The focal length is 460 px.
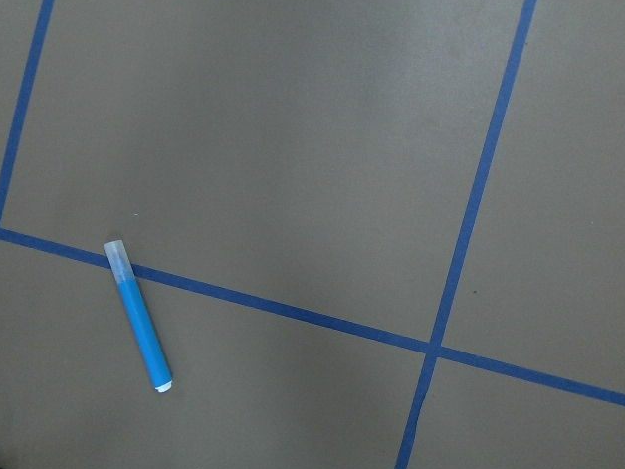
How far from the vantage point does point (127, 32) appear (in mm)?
396

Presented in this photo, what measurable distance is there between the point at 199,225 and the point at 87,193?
0.10 meters

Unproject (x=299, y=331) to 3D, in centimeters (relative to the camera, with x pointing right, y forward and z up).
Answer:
(-1.2, 39.5, -8.3)

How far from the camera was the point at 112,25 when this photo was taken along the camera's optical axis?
39.7cm

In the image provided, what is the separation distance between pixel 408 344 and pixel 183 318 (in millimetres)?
195

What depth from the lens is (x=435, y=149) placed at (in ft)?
1.28

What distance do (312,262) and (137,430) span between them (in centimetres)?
21.0

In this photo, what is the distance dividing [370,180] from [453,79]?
4.39 inches

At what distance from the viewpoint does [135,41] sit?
1.300 feet

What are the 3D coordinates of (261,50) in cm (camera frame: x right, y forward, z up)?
(-4.4, 39.4, 15.8)

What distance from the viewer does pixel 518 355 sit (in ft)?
1.28

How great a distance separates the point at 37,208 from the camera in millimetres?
399

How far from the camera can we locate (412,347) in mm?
393

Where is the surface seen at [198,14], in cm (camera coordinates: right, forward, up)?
(-9.8, 39.5, 19.0)

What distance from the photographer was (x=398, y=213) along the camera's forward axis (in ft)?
1.29

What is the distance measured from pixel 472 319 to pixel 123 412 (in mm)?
311

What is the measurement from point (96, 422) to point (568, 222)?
1.449 feet

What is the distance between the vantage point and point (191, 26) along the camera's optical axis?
1.296ft
